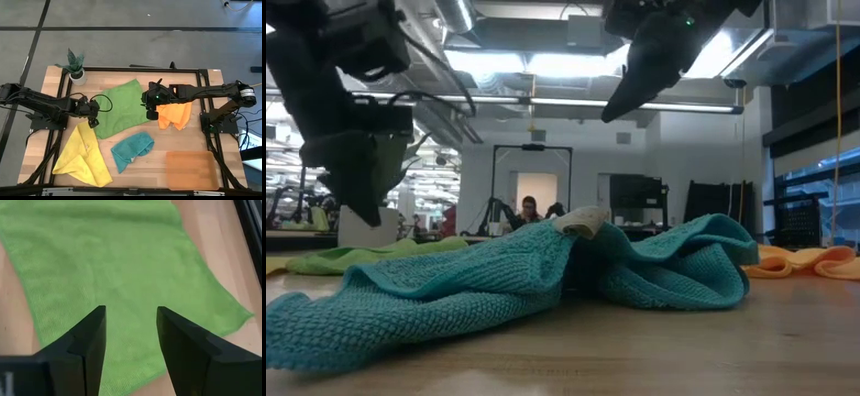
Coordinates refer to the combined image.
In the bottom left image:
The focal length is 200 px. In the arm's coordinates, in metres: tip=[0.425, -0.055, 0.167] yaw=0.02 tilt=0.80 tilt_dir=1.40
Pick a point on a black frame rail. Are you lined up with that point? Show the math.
Black frame rail: at (260, 267)
Going straight down, the gripper lands at: (97, 351)
Gap right in the picture ≈ 0.295 m
Gap up in the picture ≈ 0.152 m
Picture right, in the arm's axes = (cos(yaw), sin(yaw)) = (cos(0.02), sin(0.02)) = (1.000, 0.020)
Picture up, in the arm's axes = (-sin(yaw), cos(yaw)) = (-0.020, 1.000)
Move = gap right * picture right + gap up * picture up = 0.295 * (1.000, 0.020) + 0.152 * (-0.020, 1.000) = (0.292, 0.158) m
Target = tip + move = (0.425, -0.055) + (0.292, 0.158) = (0.717, 0.103) m
Distance to move = sqrt(0.292^2 + 0.158^2) = 0.332 m
Lined up (within 0.02 m)? 0.332 >= 0.02, so no
